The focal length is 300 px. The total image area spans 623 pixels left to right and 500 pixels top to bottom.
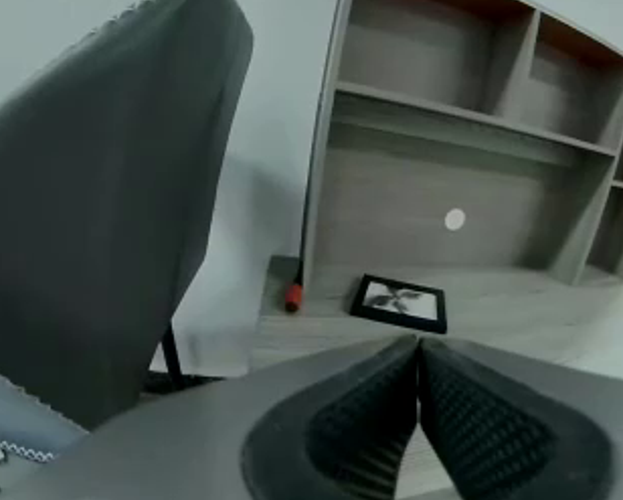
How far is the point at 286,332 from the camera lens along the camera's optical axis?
0.45 metres

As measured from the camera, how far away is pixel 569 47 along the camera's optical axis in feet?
1.28

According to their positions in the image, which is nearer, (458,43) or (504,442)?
(504,442)

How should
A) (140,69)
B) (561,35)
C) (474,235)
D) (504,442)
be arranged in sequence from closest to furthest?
(504,442) < (140,69) < (561,35) < (474,235)

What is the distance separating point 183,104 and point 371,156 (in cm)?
38.7

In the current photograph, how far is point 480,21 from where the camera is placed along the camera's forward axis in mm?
423

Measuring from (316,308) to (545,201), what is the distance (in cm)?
59.3

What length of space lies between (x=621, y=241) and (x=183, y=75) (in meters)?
1.04

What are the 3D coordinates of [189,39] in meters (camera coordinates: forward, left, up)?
(0.184, 0.093, 0.136)

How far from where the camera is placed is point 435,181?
56.7 cm

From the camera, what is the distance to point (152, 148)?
21.1 centimetres

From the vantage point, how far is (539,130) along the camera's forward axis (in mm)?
394

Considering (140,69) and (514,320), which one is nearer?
(140,69)

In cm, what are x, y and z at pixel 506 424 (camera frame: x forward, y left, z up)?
(6.2, -4.4, -4.6)

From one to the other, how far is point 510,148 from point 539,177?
0.13 meters

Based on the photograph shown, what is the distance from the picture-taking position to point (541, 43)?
427mm

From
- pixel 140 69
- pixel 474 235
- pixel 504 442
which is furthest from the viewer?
pixel 474 235

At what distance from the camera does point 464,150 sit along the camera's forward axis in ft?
1.76

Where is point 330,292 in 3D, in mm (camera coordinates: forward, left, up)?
(543, -31, -74)

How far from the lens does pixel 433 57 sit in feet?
1.52

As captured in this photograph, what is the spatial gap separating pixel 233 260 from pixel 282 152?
23.3cm

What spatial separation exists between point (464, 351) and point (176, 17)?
0.733ft

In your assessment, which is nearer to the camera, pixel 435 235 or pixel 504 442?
pixel 504 442
